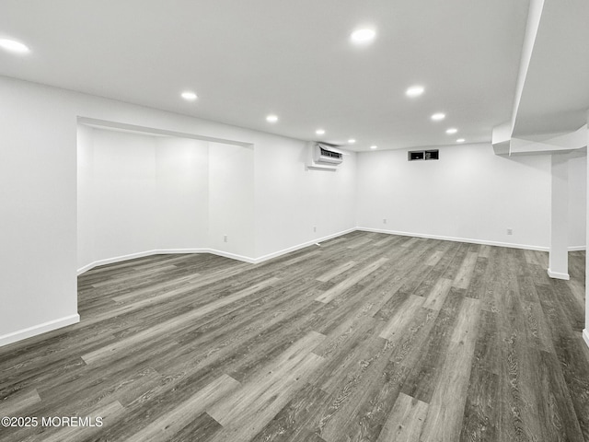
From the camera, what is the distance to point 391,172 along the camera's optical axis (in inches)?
311

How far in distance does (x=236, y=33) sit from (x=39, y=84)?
222 centimetres

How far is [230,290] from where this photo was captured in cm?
379

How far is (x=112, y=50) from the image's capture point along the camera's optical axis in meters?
2.02

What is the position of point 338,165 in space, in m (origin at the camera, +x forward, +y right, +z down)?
(7.47, 1.21, -1.54)

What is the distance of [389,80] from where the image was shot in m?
2.60

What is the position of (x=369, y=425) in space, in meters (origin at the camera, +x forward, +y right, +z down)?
(1.61, 0.45, 1.21)

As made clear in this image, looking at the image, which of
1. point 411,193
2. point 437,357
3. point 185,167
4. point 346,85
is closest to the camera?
point 437,357

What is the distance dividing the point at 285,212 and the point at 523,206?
5360mm

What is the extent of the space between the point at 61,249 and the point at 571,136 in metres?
6.18

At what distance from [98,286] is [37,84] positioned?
267 cm

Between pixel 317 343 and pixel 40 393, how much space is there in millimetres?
2072

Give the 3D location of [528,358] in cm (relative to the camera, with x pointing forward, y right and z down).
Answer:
(226, 195, 115)

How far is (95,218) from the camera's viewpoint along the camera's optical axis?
493cm

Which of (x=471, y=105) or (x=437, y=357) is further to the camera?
(x=471, y=105)

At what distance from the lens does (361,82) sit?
266cm

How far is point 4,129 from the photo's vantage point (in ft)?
8.04

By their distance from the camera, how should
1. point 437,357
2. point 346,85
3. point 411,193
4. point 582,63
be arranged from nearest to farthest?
point 582,63 < point 437,357 < point 346,85 < point 411,193

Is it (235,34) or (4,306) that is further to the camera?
(4,306)

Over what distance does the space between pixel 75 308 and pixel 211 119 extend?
9.74 ft

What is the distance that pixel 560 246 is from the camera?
162 inches

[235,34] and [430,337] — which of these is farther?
[430,337]

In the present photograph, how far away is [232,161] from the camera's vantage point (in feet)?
17.5
